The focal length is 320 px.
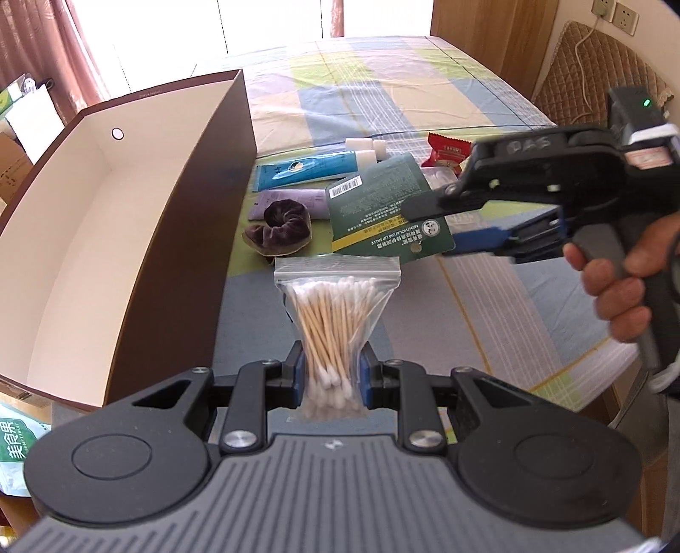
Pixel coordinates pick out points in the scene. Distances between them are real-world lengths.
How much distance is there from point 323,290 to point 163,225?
0.322ft

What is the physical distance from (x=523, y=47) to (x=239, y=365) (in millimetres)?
1189

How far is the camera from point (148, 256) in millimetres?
146

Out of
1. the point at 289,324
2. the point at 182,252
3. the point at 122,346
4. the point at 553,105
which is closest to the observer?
the point at 122,346

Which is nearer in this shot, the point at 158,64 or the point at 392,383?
the point at 392,383

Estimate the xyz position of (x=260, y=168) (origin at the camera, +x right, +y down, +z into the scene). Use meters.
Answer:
(-0.087, -0.122, 0.359)

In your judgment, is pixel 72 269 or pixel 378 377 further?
pixel 72 269

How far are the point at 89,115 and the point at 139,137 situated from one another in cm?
8.7

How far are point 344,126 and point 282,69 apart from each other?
259mm

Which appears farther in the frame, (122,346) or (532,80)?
(532,80)

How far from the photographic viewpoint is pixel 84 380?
219mm

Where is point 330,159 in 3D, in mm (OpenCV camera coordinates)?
(-3, -123, 335)

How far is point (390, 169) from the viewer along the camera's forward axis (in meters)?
0.247

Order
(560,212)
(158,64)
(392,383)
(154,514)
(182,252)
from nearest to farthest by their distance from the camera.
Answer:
(154,514) → (392,383) → (560,212) → (182,252) → (158,64)

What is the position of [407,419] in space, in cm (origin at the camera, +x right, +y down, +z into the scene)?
(1.8, 3.5, 6.7)

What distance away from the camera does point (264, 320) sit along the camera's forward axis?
256mm

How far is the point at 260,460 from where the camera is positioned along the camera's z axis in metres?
0.053

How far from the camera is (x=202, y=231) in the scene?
22.1 centimetres

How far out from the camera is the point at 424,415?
6.9 centimetres

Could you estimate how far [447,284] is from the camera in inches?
10.65

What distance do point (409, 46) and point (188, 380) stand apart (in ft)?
2.653

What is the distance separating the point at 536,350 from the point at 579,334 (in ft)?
0.197

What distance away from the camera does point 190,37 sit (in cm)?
129.2
